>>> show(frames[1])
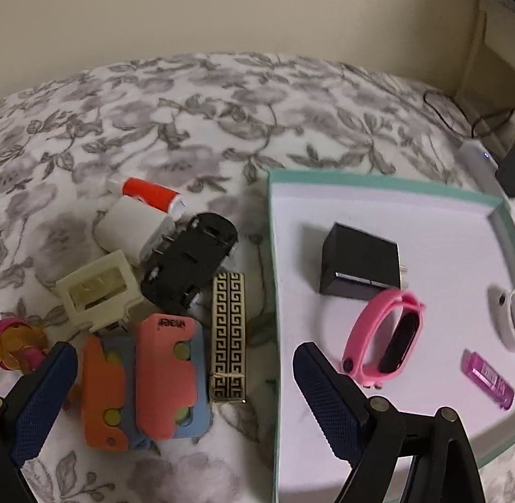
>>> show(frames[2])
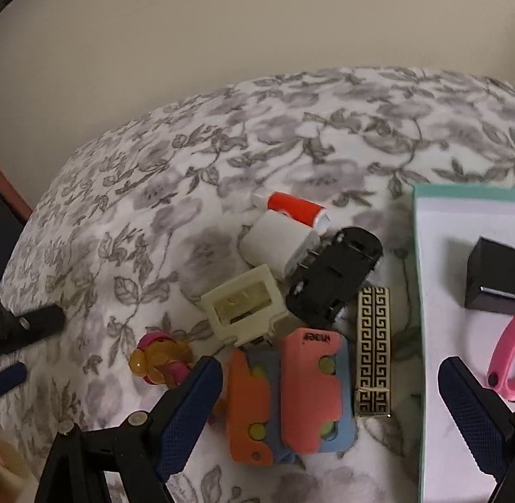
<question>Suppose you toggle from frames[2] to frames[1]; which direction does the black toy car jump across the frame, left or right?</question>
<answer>left</answer>
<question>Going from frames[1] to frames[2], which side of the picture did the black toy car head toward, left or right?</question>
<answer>right</answer>
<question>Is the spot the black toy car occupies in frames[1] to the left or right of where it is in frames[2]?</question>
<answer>left</answer>
